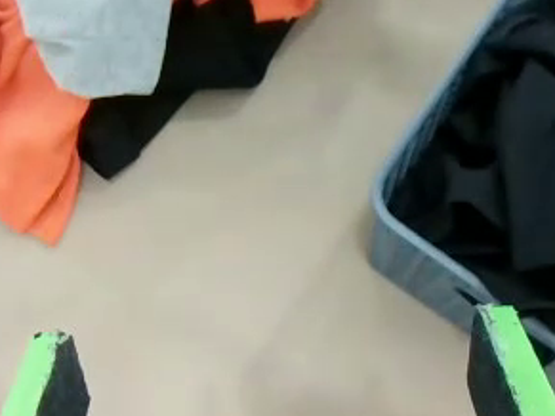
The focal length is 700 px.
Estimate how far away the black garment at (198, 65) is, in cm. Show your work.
Real size ≈ 16.1 cm
Edge pixels: (105, 176), (250, 4)
Size in the image = √((250 - 105)² + (176 - 4)²) = 225 px
Depth = focal length × real size / size in the image = 700 × 16.1 / 225 = 50.1 cm
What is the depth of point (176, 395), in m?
0.43
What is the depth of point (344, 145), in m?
0.50
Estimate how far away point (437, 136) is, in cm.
39.8
